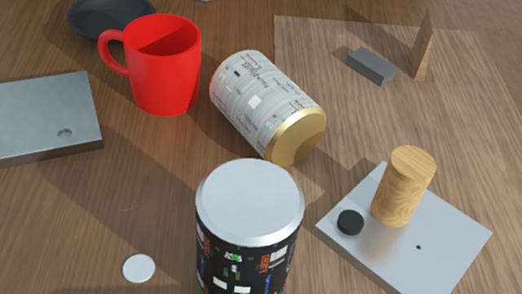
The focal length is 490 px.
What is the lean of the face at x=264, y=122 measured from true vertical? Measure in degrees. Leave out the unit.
37
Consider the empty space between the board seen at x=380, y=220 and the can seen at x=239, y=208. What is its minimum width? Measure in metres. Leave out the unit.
0.040
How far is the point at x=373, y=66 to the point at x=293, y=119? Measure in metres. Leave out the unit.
0.205
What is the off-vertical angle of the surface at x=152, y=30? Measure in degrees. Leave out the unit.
1
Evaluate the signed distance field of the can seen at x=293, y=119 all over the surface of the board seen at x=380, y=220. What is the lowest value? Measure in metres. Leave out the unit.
0.058
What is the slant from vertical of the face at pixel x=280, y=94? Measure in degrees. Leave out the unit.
84
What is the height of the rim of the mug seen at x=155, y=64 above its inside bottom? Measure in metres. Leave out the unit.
0.073
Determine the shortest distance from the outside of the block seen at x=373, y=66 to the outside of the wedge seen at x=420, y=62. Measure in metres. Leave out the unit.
0.026
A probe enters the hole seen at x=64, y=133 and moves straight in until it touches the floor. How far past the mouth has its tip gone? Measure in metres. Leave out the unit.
0.005
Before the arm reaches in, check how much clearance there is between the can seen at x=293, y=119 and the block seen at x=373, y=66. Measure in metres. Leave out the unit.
0.127
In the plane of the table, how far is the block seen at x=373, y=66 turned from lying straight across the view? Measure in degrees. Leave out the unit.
46
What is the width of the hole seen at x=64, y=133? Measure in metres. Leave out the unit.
0.014
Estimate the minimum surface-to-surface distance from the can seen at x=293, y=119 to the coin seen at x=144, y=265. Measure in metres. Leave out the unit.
0.138
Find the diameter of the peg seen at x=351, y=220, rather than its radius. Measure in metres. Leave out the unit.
0.023
